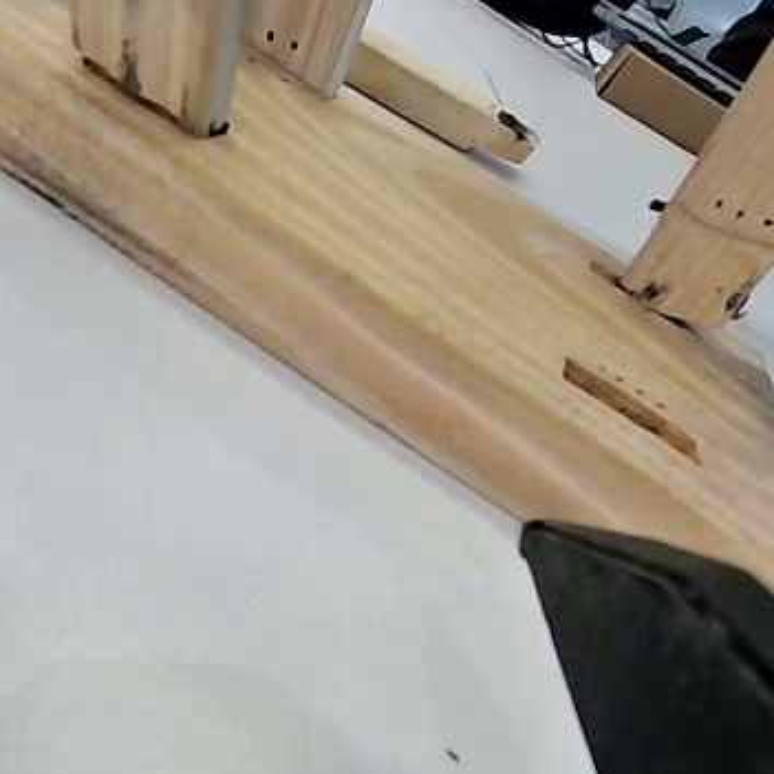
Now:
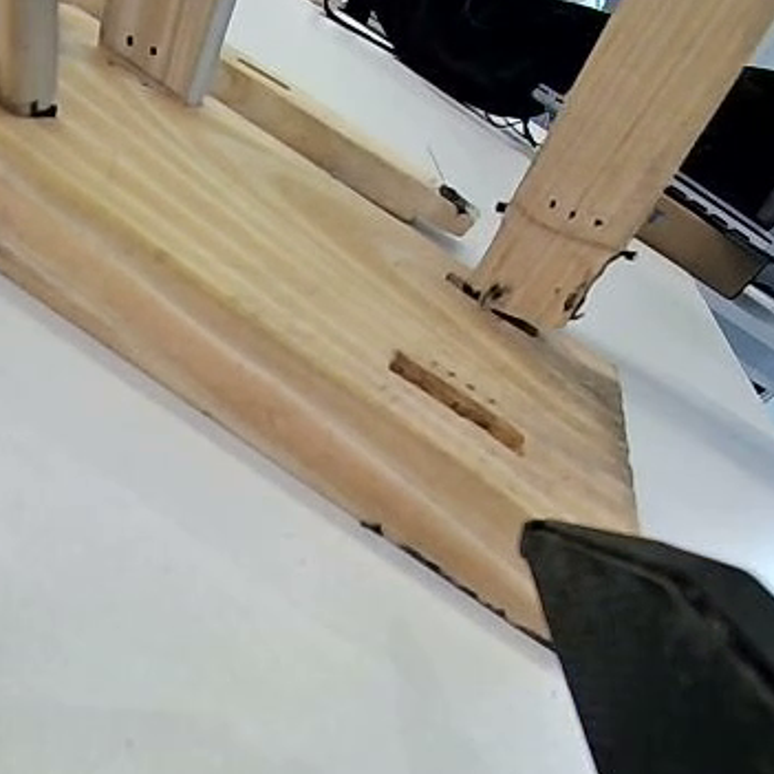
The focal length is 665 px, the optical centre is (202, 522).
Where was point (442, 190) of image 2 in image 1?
[500, 117]
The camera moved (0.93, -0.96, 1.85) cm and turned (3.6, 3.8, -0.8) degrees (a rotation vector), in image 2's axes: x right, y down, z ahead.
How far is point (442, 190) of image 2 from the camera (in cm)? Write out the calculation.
In image 1: (500, 117)
Lens distortion: small
Without the rotation = (500, 117) rotated by (-3.6, -3.8, 0.8) degrees = (444, 186)
Parallax in y = 186 - 190 = -4 px, too small to triangulate
Estimated depth ≈ 33.0 cm
